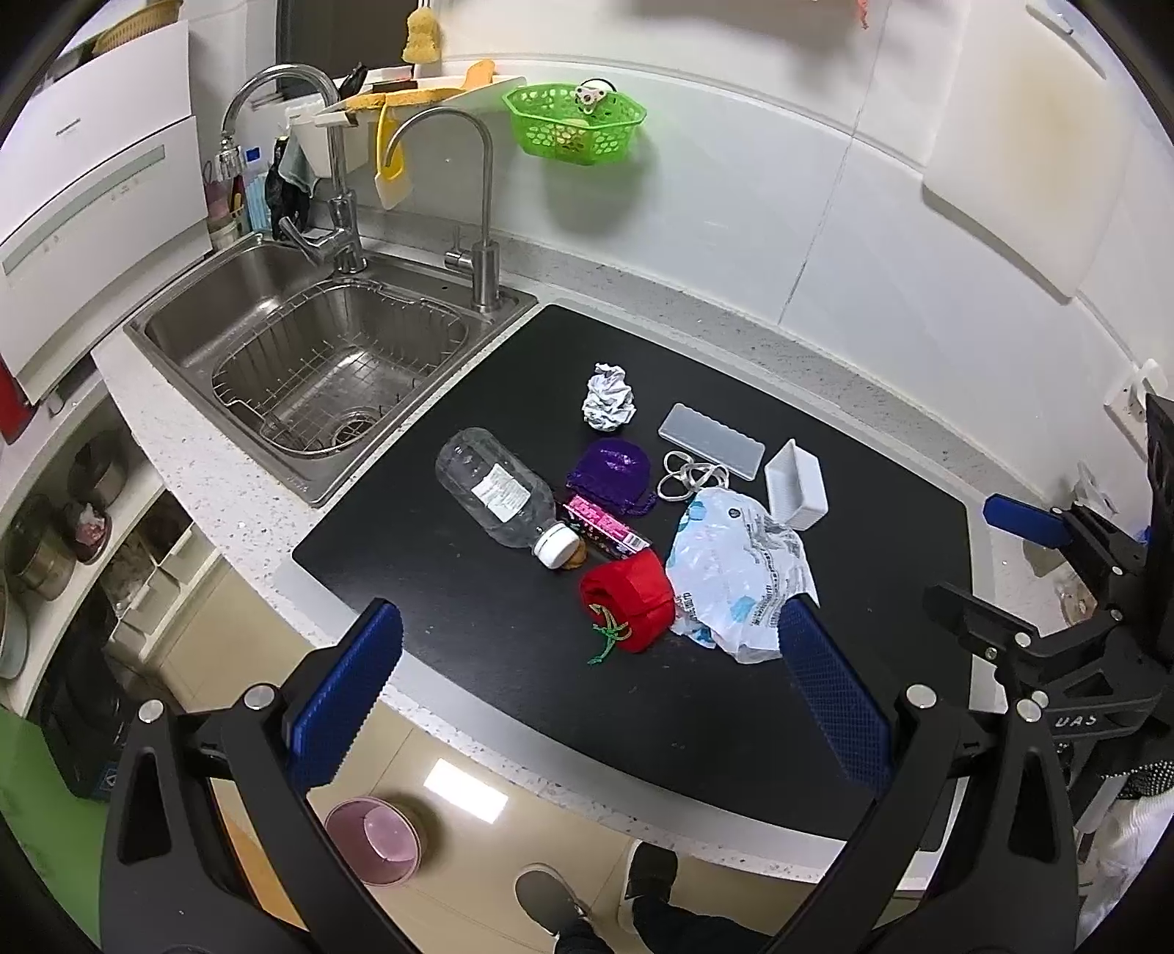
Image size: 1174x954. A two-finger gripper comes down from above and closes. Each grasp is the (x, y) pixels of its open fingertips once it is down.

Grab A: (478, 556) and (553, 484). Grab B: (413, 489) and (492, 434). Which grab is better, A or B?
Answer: A

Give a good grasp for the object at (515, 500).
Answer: [[453, 529], [537, 468]]

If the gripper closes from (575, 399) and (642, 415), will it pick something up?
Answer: Yes

